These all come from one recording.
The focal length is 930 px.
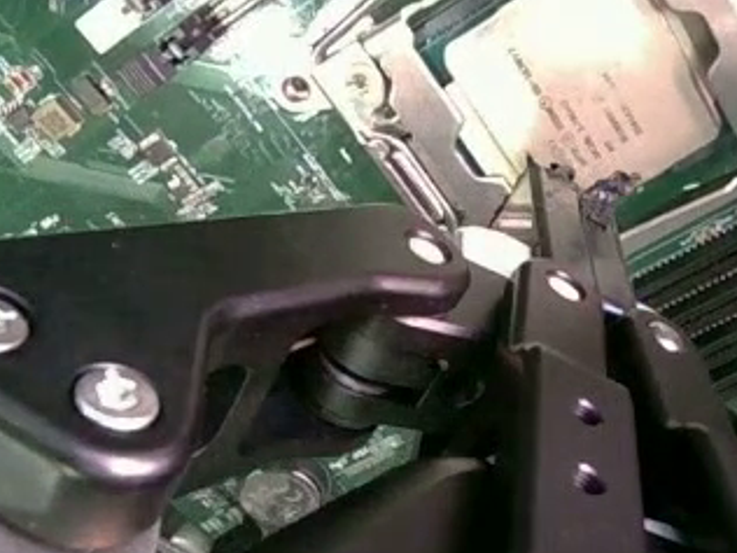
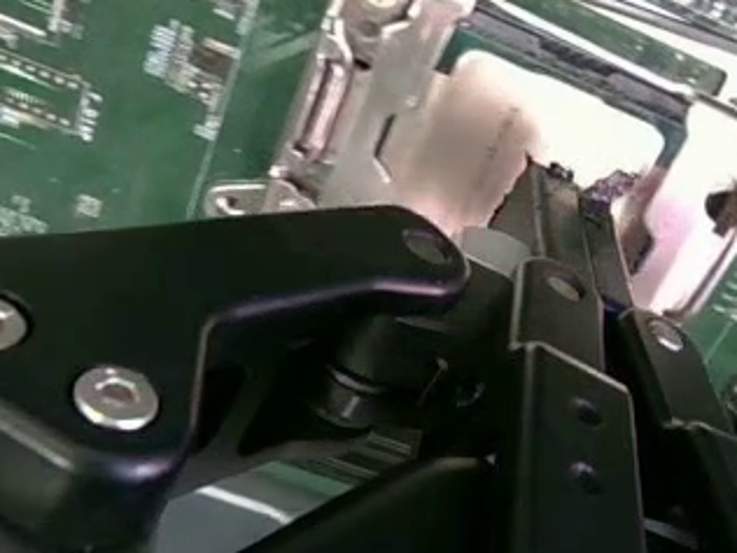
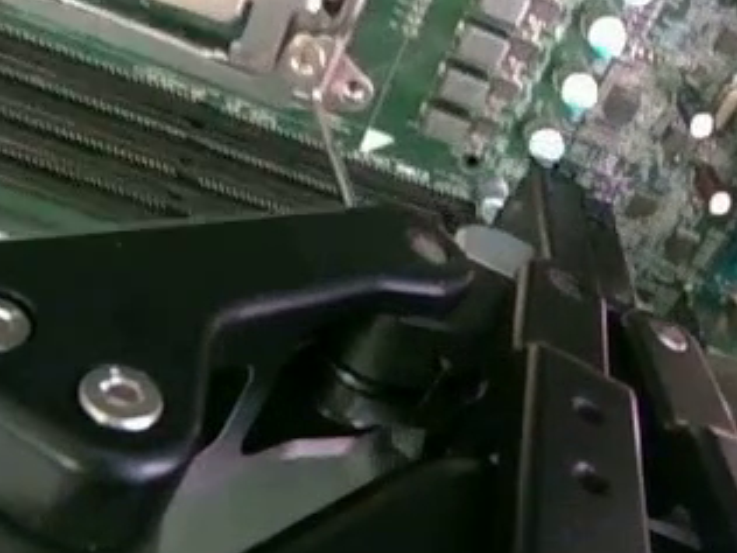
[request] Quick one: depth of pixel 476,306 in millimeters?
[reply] 114
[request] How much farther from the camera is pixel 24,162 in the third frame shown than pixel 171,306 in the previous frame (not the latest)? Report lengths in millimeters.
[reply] 141
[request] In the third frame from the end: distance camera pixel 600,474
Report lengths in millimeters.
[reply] 84
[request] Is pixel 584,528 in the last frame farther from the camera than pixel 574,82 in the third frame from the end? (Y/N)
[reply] N
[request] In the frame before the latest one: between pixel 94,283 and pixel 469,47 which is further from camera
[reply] pixel 469,47
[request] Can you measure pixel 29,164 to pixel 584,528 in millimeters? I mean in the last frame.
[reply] 187
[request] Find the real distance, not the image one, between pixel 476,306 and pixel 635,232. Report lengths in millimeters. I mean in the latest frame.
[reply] 127
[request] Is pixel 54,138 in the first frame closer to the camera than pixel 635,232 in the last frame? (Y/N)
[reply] Y
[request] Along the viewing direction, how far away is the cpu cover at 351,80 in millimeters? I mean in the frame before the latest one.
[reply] 159
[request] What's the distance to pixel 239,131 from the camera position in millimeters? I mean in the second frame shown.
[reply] 173
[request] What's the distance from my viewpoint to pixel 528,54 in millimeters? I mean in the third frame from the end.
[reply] 165
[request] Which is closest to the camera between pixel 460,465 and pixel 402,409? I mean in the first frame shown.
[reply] pixel 460,465
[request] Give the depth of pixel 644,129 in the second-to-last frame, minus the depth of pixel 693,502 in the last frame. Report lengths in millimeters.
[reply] 64
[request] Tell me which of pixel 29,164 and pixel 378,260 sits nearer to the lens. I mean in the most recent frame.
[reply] pixel 378,260
